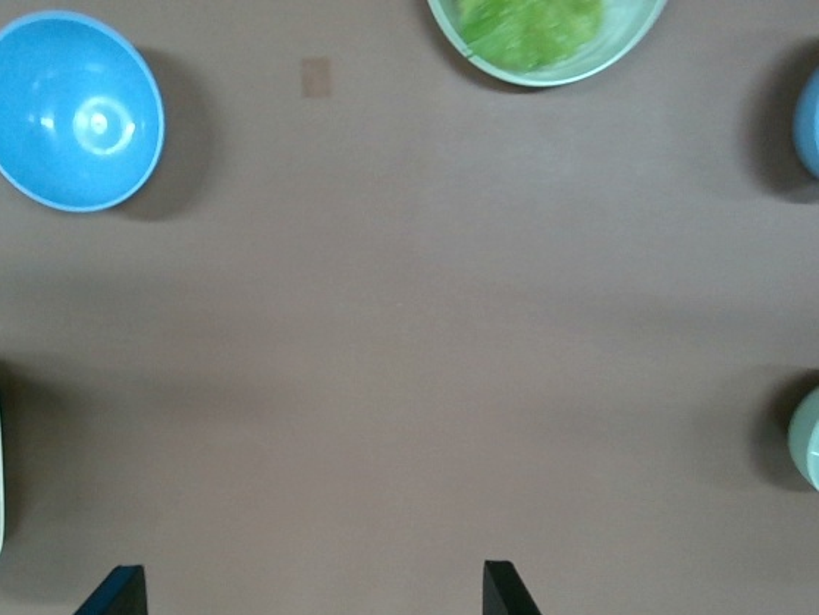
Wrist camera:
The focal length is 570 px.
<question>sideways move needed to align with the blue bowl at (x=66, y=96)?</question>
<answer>Left by 8.6 inches.</answer>
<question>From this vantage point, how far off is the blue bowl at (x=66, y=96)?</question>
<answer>17.6 inches.</answer>
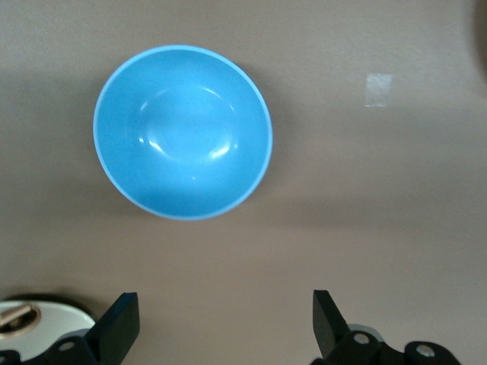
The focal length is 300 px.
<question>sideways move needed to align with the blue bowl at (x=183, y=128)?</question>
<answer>Left by 1.8 inches.</answer>
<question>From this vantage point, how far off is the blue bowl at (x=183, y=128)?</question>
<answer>10.5 inches.</answer>
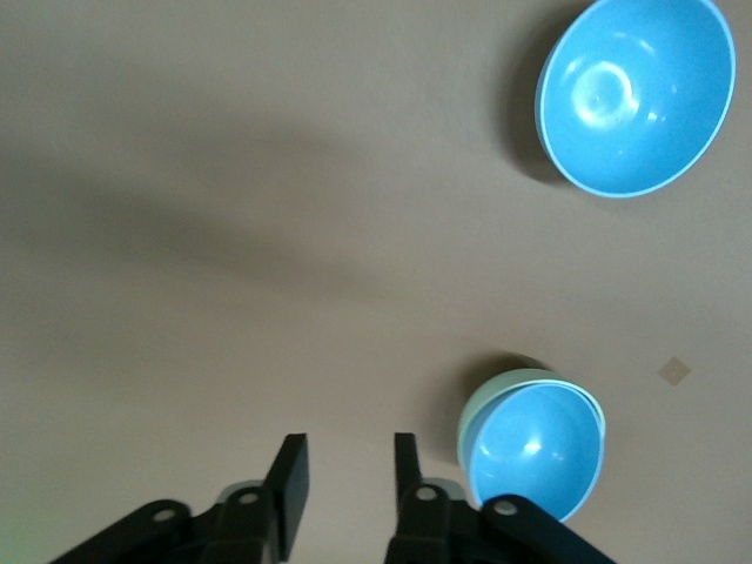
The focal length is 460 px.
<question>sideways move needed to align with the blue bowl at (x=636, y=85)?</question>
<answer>Right by 8.1 inches.</answer>
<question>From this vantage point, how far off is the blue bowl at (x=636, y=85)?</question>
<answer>13.5 inches.</answer>
